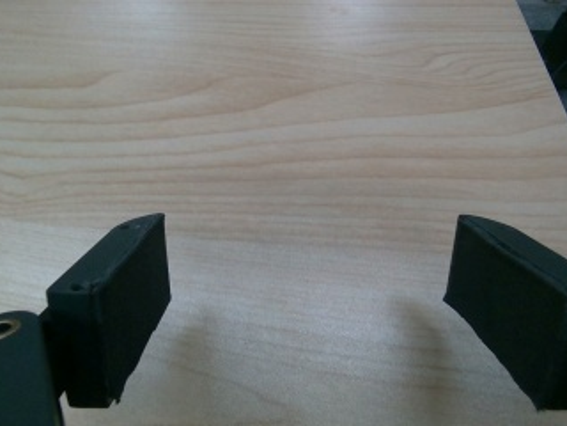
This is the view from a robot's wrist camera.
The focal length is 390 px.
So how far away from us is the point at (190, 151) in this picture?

Its depth is about 14.9 centimeters.

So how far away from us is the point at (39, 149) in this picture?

Its depth is about 15.0 centimeters.

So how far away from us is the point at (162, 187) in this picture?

Its depth is about 13.9 centimeters.

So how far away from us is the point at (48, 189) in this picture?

Its depth is about 13.9 centimeters.

